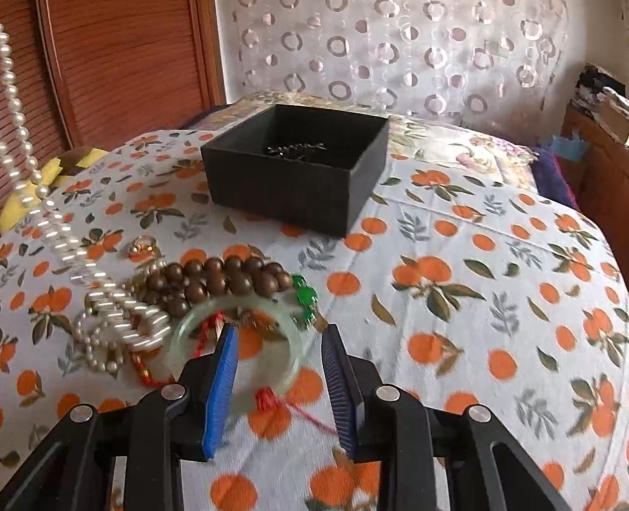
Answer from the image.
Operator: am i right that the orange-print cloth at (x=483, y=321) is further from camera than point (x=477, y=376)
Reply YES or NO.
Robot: YES
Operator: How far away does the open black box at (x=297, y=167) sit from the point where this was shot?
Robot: 20.1 centimeters
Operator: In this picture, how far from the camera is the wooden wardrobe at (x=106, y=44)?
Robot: 64.2 centimeters
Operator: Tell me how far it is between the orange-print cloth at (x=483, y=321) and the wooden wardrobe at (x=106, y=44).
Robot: 113.6 centimeters
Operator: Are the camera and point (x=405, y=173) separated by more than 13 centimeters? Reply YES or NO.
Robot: YES
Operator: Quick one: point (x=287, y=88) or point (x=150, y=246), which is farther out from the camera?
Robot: point (x=287, y=88)
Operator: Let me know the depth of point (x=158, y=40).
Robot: 84.3 centimeters
